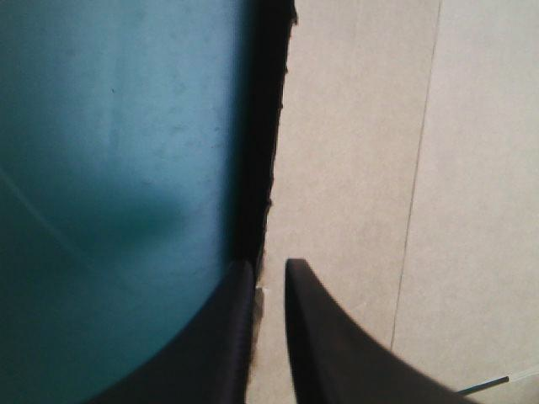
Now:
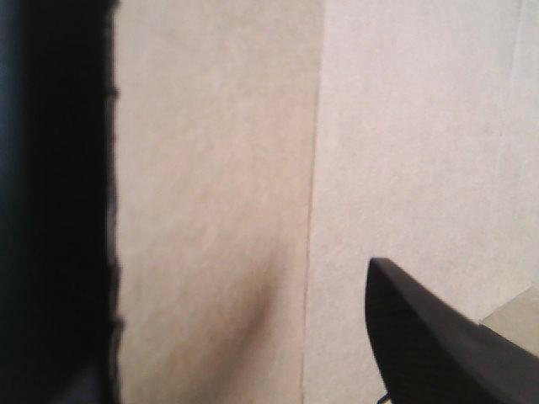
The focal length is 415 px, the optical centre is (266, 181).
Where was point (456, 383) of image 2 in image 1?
on the gripper
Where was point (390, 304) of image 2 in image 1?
on the gripper
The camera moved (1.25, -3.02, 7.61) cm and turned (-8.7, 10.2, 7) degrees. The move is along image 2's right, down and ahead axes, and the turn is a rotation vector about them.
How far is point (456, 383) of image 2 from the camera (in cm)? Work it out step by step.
In image 1: it moves with the camera, so can't triangulate
Estimated depth ≈ 6.9 cm
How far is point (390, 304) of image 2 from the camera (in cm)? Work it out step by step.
In image 1: it moves with the camera, so can't triangulate
Estimated depth ≈ 10.0 cm
